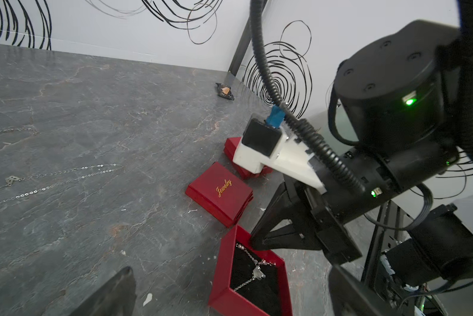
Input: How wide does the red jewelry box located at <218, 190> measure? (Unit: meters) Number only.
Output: 0.086
